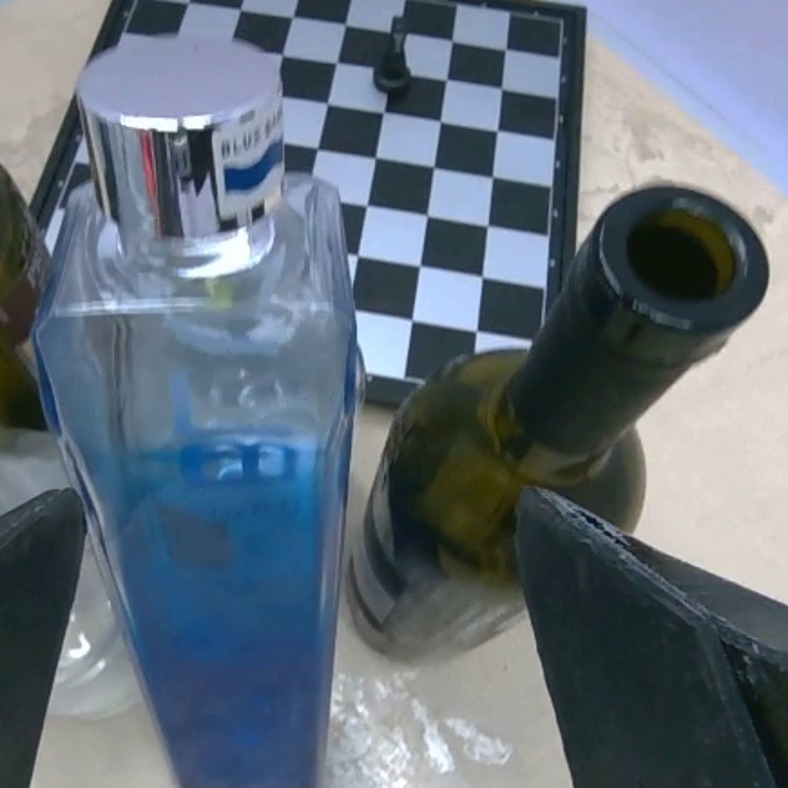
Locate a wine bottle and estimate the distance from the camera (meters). (508, 446), 0.192 m
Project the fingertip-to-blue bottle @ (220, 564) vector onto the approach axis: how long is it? 0.014 m
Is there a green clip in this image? No
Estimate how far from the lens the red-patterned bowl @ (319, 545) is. No red-patterned bowl in view, so I can't say.
